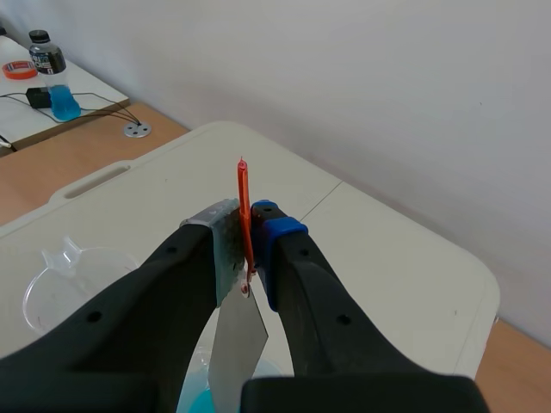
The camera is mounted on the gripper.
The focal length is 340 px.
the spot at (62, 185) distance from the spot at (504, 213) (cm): 91.3
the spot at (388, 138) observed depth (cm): 62.1
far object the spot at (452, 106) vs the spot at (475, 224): spot at (475, 224)
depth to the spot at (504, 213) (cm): 56.4
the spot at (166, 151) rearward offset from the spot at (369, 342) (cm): 49.8
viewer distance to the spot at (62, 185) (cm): 77.4
